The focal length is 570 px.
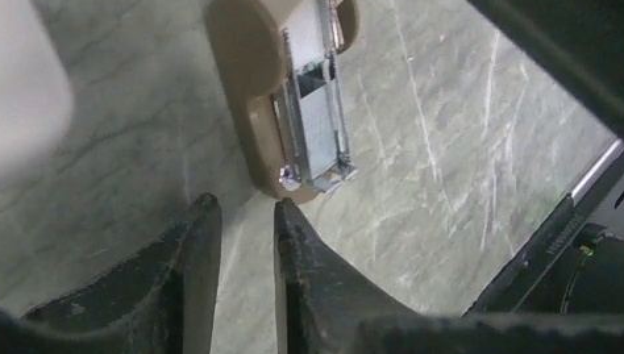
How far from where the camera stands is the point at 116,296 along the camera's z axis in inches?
3.18

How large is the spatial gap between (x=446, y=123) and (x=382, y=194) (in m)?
0.04

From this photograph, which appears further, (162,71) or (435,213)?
(435,213)

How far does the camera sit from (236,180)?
15.7 cm

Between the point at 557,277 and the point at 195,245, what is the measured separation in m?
0.25

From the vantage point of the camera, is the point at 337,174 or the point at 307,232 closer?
the point at 307,232

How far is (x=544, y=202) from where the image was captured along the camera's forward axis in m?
0.30

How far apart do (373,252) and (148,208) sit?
0.10 meters

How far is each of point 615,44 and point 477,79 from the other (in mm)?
169

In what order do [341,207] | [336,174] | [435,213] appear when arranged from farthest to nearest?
[435,213], [341,207], [336,174]

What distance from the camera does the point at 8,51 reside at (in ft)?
0.23

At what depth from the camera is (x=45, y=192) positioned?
121 mm

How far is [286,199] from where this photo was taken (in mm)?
149

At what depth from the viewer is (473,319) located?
36mm

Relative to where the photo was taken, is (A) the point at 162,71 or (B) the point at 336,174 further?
(B) the point at 336,174

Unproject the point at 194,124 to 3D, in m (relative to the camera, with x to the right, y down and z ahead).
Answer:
(-0.030, -0.013, 0.143)

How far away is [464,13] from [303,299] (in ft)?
0.52

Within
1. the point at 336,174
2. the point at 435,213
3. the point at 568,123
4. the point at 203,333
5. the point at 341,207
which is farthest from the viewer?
the point at 568,123

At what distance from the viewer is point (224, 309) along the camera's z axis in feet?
0.55

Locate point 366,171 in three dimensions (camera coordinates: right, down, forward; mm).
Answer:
(18, -2, 195)

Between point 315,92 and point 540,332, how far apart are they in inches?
4.38

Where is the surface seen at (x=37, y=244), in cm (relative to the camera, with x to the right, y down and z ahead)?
(-6.1, 1.5, 12.3)

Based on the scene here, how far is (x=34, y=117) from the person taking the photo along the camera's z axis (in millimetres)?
75
